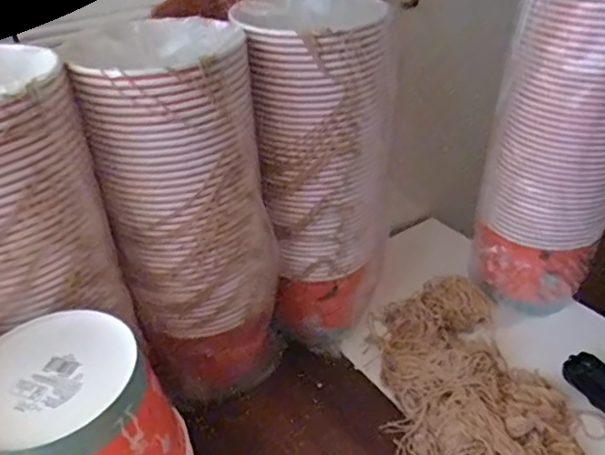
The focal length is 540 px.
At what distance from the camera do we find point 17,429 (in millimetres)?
375

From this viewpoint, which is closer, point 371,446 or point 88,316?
point 88,316

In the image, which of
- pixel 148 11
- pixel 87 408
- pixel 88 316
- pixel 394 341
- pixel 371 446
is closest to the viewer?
pixel 87 408

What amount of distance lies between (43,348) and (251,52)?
321 mm

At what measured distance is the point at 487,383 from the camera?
640mm

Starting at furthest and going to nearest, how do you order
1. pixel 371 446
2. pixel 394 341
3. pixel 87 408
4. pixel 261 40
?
pixel 394 341 > pixel 371 446 > pixel 261 40 > pixel 87 408

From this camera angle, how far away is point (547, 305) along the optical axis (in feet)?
2.583

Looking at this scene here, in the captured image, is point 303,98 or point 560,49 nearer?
point 303,98

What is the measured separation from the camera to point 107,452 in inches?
15.36

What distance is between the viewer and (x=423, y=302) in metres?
0.769

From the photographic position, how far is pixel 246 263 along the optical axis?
0.589 metres

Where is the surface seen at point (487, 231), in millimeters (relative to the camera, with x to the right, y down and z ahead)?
(255, 5, 745)

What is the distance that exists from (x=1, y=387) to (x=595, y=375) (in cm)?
64.5

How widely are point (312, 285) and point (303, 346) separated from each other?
91 mm

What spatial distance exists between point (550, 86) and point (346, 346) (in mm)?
420

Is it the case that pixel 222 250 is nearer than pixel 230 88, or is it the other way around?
pixel 230 88

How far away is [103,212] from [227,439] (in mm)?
291

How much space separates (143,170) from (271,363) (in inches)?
12.32

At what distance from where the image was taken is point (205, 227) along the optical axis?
1.713 ft

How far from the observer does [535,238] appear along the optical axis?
0.714 meters

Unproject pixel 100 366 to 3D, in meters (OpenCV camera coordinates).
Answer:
(-0.155, 0.106, 0.417)

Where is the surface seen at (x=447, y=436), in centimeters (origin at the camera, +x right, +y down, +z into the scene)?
(15.8, 22.7, 59.1)

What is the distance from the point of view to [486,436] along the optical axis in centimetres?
57.4
